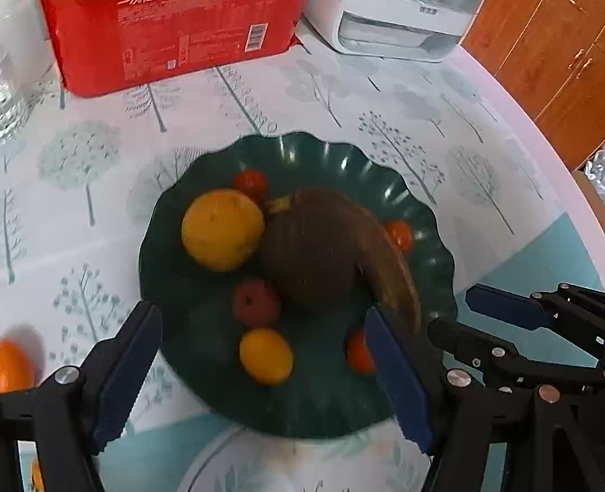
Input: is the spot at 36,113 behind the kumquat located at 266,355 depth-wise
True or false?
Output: true
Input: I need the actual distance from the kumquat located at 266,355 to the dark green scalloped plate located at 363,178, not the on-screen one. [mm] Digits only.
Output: 175
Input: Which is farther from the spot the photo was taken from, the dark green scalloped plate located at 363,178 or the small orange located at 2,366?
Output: dark green scalloped plate
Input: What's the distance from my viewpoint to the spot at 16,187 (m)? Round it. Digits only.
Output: 0.22
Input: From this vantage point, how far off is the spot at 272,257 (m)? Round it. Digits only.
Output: 0.21
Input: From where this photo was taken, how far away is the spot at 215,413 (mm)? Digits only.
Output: 204
